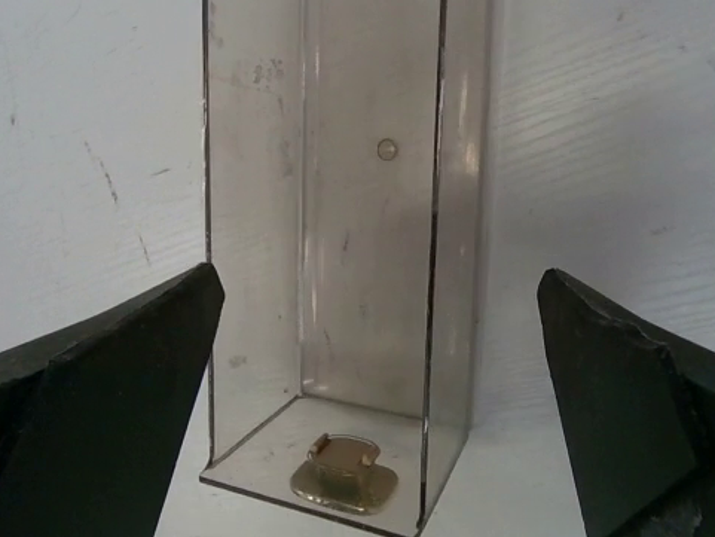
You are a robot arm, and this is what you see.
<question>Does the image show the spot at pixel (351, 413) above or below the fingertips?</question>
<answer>below</answer>
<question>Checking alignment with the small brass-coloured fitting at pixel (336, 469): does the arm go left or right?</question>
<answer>left</answer>
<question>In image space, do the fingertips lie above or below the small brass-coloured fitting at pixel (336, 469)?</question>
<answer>above</answer>
